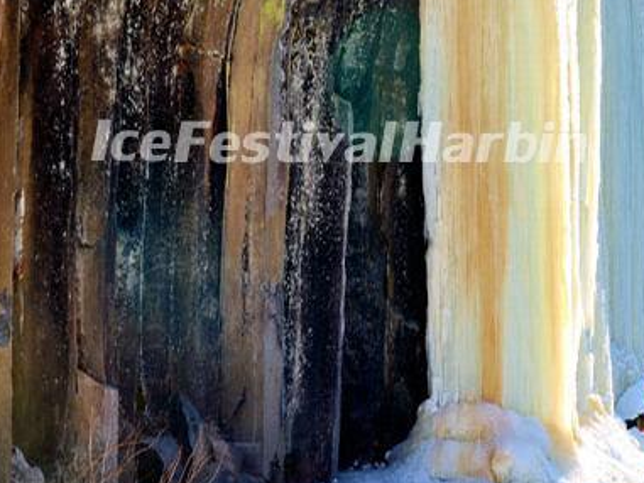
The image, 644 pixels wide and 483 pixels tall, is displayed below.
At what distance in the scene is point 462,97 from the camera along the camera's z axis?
29.4ft

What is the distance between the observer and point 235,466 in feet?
26.7

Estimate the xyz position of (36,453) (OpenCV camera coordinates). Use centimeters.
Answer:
(-136, 101, 644)

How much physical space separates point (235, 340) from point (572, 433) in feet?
7.68

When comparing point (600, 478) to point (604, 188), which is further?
point (604, 188)

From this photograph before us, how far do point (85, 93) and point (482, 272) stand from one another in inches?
125

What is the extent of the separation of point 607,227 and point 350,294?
227 cm

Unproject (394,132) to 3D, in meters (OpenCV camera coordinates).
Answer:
(0.55, -0.82, 9.94)

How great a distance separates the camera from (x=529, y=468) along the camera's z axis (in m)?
8.47

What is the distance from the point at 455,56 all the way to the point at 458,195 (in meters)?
0.95

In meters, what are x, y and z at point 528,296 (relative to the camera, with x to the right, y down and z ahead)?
(1.36, 0.36, 8.76)

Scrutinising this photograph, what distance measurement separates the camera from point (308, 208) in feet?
29.8

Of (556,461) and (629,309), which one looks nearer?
(556,461)

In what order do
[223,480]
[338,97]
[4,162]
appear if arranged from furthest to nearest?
[338,97] > [223,480] > [4,162]

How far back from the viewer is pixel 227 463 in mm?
7963

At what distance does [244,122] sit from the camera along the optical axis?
8552 millimetres

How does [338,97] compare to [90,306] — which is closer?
[90,306]

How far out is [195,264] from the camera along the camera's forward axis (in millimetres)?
8155

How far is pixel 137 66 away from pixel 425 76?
2.32 m

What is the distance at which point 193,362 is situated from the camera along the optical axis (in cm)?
815

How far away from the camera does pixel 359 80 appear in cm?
985

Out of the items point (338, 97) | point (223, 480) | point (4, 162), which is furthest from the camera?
point (338, 97)

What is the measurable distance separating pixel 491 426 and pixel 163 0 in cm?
346
